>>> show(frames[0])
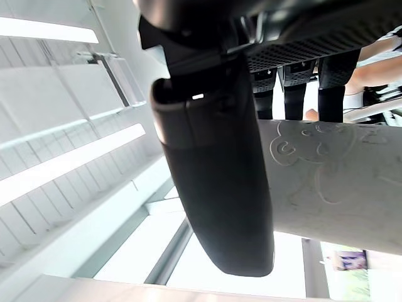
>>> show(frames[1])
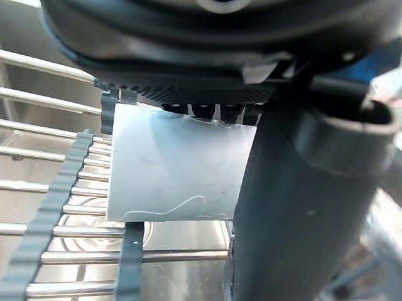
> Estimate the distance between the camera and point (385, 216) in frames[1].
Around 8.6 centimetres.
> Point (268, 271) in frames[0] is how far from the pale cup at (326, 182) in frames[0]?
Around 4.1 centimetres.
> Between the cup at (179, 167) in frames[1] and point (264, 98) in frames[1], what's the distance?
Around 4.5 centimetres.
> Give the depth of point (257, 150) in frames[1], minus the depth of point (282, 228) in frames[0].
-2.1 centimetres.
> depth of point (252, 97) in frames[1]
Around 6.5 centimetres.
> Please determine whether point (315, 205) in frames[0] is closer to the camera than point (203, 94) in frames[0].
No.
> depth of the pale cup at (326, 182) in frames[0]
Around 7.4 centimetres.
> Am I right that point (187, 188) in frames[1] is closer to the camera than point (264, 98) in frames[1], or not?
No.
